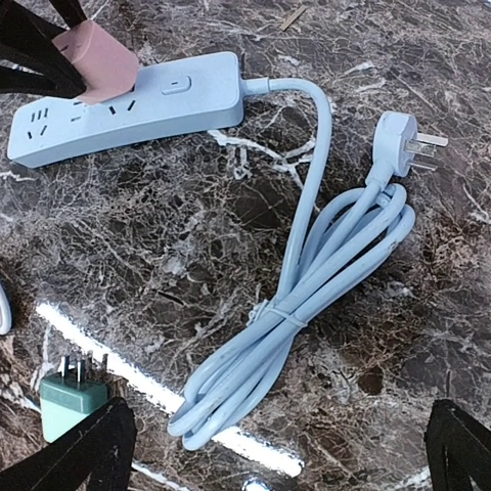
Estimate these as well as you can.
Q: If the green plug seen at <69, 396> slides left in the image, does the sideways gap between it and the power strip seen at <184, 96> get smaller?
A: no
Q: If a tape measure were stretched from the power strip seen at <184, 96> to the green plug seen at <69, 396>, which way would it unroll in the image, right or left?
A: left
Q: Sweeping upward from the bottom border of the picture, would the power strip seen at <184, 96> be reached before the green plug seen at <69, 396>?
A: no
